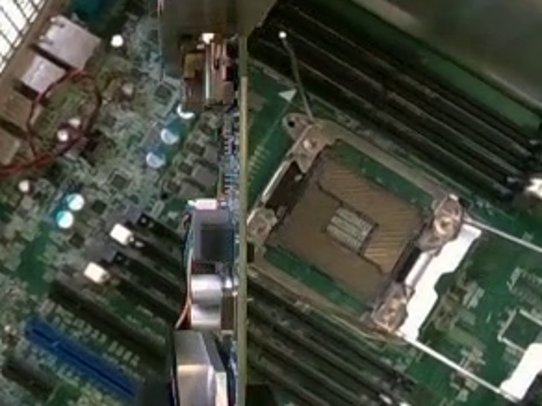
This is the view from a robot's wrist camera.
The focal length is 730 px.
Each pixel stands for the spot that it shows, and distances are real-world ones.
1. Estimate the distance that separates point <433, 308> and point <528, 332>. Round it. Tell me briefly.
Straight line: 5 cm.
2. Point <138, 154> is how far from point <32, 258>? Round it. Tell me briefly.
It comes to 7 cm.
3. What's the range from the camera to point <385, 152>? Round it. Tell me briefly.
It's 35 cm away.
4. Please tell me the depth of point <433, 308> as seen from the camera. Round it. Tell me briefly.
I'd say 33 cm.
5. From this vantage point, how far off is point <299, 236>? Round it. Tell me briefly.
The depth is 34 cm.
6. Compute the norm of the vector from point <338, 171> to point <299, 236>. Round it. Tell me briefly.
About 3 cm apart.
